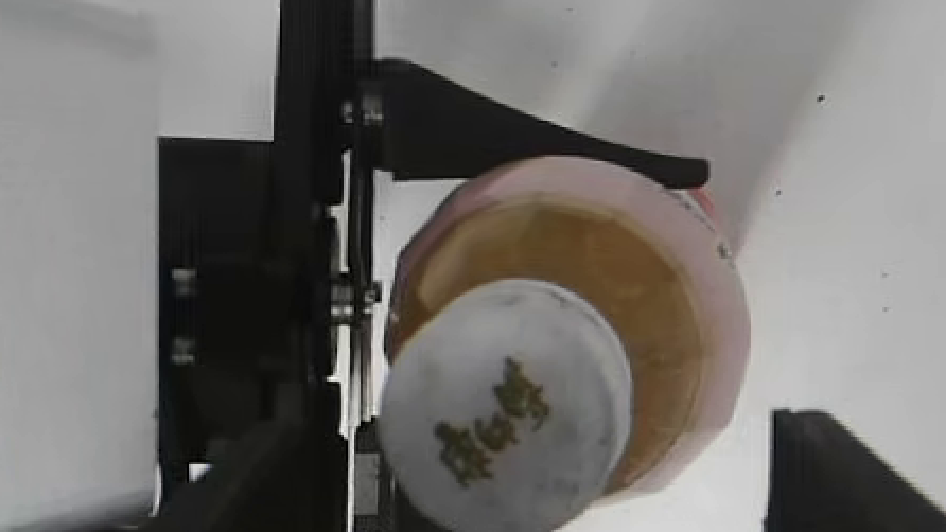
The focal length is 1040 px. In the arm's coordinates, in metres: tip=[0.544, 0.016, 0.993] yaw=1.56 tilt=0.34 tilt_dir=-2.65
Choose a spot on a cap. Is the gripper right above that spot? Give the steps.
Cap: at (503, 410)
Where the gripper would land: (540, 493)
Offset right in the picture ≈ -0.001 m
Offset up in the picture ≈ 0.015 m
Picture right, in the arm's axes = (cos(yaw), sin(yaw)) = (cos(1.56), sin(1.56)) = (0.011, 1.000)
Picture up, in the arm's axes = (-sin(yaw), cos(yaw)) = (-1.000, 0.011)
Move = offset right × picture right + offset up × picture up = -0.001 × (0.011, 1.000) + 0.015 × (-1.000, 0.011) = (-0.015, -0.001) m
Goal = tip + move = (0.544, 0.016) + (-0.015, -0.001) = (0.529, 0.015) m
Length of the move = √((-0.015)² + (-0.001)²) = 0.015 m
Lined up (within 0.02 m)? 0.015 < 0.02, so yes
